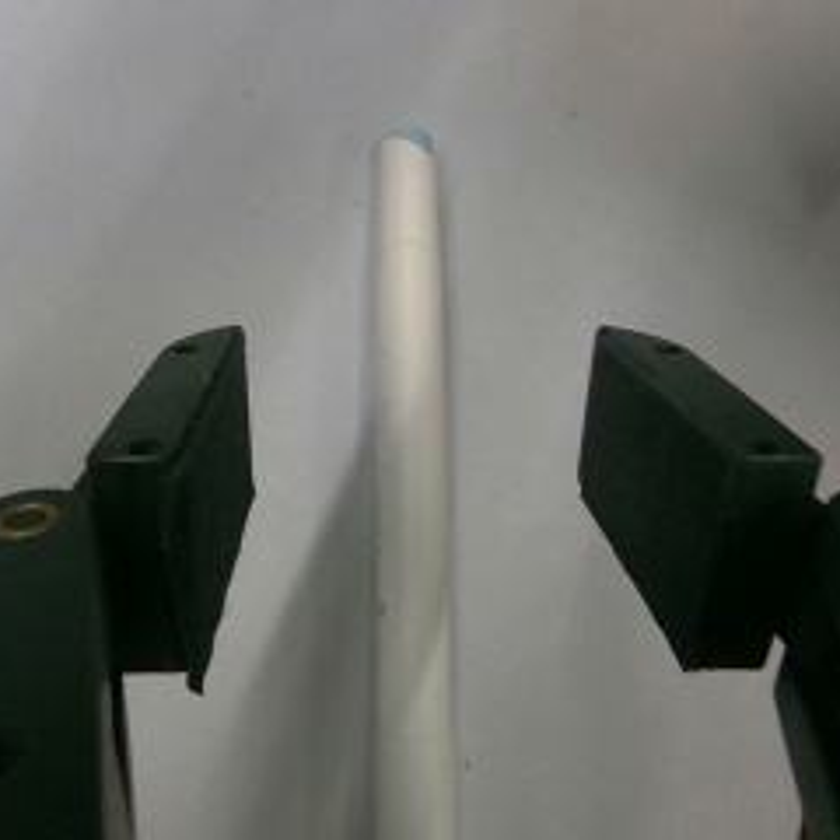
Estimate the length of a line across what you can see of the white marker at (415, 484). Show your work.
Physical size ~ 1.2 cm
Endpoints: (379, 484), (446, 484)
Size in pixels = 446 - 379 = 67 px
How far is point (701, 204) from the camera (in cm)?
17.6
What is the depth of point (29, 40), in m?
0.162
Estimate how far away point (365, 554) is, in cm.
14.1
